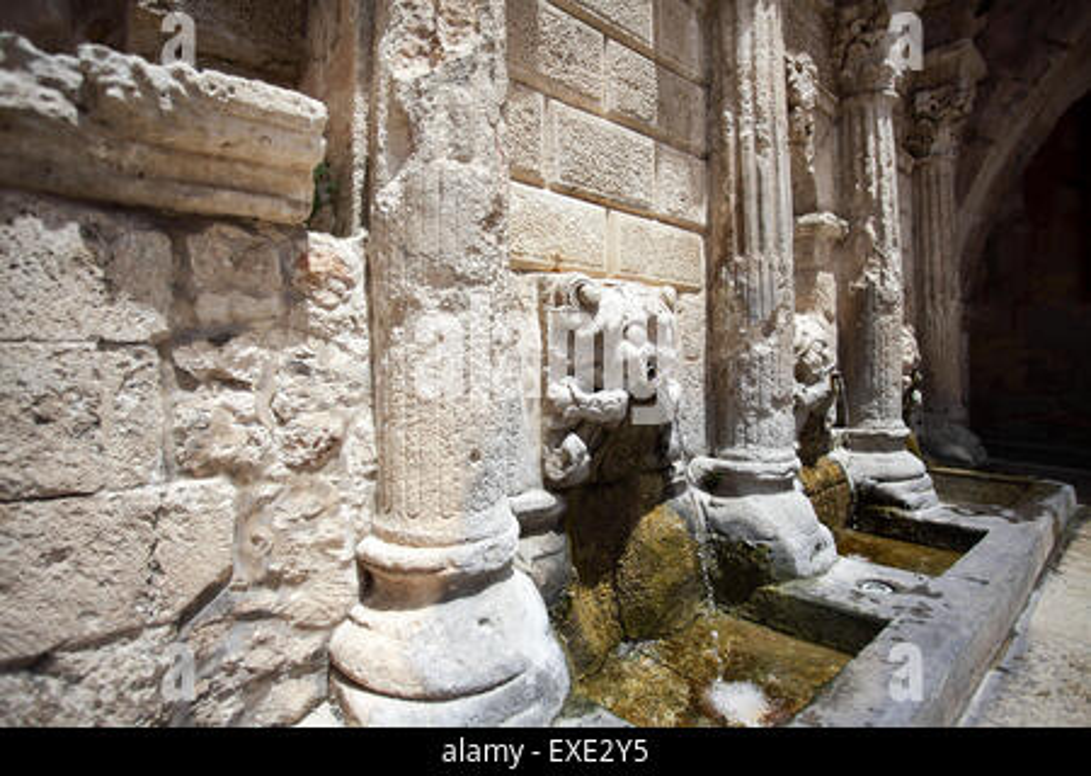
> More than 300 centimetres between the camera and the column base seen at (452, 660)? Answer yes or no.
no
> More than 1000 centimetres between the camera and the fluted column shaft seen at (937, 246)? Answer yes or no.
no
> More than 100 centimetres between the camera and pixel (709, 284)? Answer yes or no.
yes
